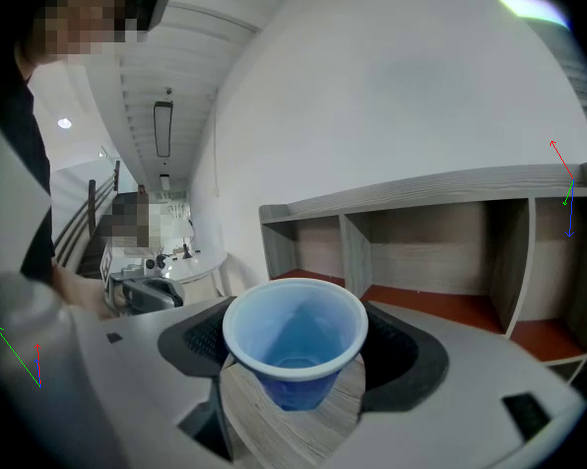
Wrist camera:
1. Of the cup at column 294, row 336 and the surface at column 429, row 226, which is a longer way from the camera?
The surface at column 429, row 226
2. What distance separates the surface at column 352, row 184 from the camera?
37.8 centimeters
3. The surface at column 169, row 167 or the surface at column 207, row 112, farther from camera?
The surface at column 169, row 167
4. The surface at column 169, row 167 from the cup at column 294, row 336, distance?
431.6 centimeters
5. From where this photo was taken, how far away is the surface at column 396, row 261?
32.0 centimeters
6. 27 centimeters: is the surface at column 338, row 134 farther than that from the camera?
Yes
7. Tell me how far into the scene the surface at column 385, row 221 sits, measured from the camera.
33.0 centimeters
